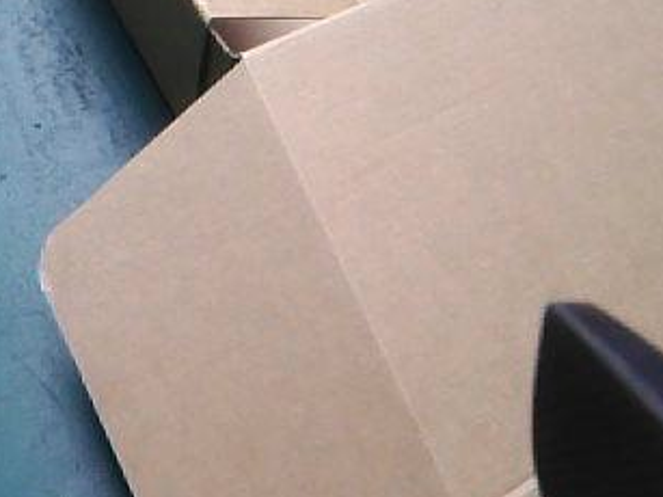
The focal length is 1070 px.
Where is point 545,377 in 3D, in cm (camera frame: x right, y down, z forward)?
(2.3, 1.4, 12.2)

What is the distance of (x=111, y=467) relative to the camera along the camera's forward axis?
0.41 metres

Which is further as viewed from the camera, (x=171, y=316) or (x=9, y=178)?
(x=9, y=178)

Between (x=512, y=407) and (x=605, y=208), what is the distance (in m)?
0.08

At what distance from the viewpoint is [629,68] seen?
1.325 feet

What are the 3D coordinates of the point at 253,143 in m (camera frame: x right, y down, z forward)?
(-0.026, -0.035, 0.355)

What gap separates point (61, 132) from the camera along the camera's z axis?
1.516ft

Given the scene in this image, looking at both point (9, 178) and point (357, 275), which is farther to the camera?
point (9, 178)

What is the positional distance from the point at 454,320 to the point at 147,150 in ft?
0.39

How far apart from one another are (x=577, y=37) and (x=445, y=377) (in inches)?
5.37

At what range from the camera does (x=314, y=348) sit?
0.36m

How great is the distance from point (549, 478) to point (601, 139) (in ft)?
0.95

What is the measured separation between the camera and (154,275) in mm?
365

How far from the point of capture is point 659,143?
0.40 metres

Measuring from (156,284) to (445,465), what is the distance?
0.11m

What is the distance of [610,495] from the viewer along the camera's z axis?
107mm

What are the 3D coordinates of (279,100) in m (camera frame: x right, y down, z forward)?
(-0.017, -0.049, 0.355)

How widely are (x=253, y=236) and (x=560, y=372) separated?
246 mm

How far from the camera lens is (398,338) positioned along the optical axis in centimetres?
35.6

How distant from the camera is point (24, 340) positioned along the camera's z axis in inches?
16.71
